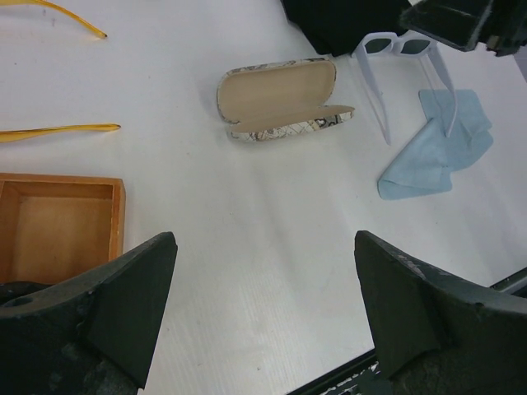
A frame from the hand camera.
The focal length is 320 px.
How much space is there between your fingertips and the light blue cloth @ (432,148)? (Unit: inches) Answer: 16.6 inches
